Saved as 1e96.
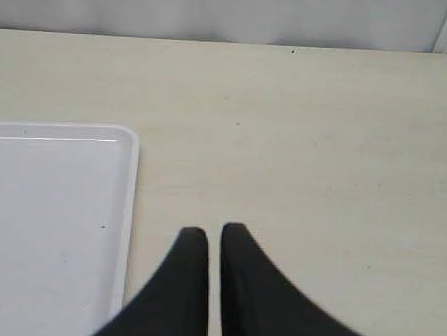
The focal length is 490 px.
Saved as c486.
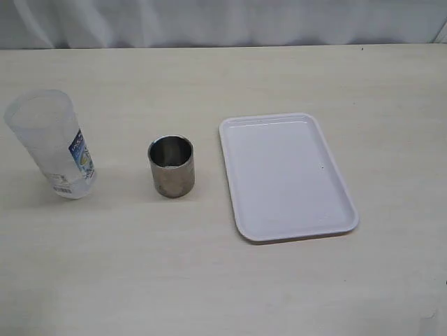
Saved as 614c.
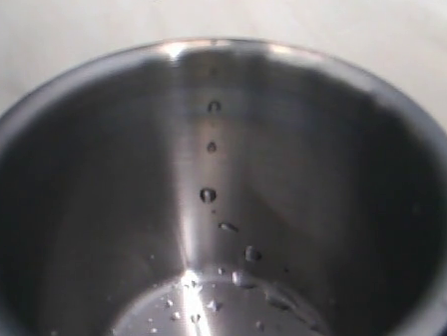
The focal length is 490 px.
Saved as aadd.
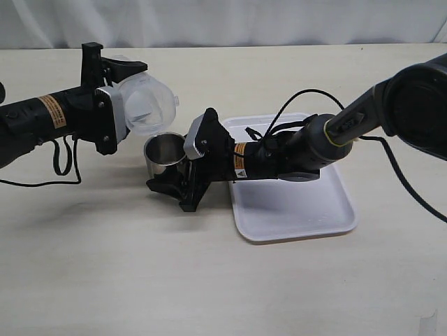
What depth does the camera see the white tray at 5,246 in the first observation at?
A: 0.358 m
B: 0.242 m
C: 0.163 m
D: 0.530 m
A: 0.358 m

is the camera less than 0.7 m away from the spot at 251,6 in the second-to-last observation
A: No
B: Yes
B: Yes

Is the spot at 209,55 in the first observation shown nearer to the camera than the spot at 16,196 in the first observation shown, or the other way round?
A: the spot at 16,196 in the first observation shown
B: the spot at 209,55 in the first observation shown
A: the spot at 16,196 in the first observation shown

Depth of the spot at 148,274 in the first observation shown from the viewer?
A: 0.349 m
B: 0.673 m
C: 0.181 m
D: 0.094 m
A: 0.349 m

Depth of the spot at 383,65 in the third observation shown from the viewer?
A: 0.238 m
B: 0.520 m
A: 0.238 m

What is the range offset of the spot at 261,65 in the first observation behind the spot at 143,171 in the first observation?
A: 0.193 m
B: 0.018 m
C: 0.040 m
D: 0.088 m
A: 0.193 m

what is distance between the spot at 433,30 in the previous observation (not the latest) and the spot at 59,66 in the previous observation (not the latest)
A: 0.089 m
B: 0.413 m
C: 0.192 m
C: 0.192 m

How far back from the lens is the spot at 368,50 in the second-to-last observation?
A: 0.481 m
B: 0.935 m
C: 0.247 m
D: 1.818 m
C: 0.247 m

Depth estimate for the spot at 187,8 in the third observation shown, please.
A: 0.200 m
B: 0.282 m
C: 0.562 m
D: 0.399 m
B: 0.282 m

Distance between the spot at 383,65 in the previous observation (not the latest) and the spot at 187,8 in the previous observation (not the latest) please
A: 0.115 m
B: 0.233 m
A: 0.115 m

